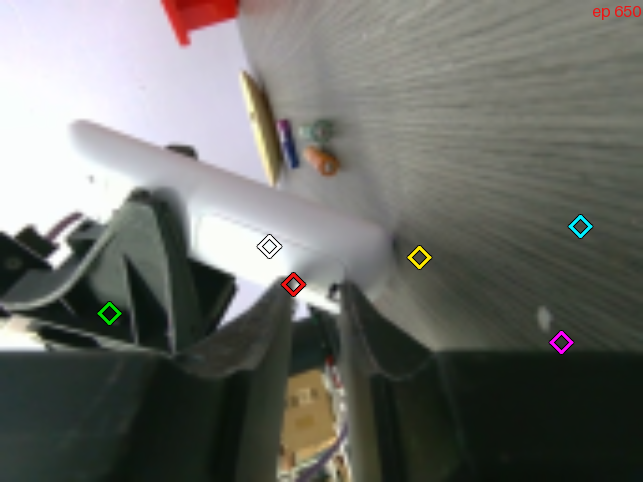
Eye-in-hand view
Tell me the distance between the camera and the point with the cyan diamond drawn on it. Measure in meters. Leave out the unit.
0.060
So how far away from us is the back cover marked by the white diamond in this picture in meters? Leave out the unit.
0.145
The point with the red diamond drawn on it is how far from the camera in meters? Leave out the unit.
0.146
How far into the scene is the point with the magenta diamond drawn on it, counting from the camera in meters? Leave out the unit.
0.072
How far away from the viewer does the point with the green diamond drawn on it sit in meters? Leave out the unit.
0.192
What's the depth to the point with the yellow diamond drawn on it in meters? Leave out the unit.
0.131
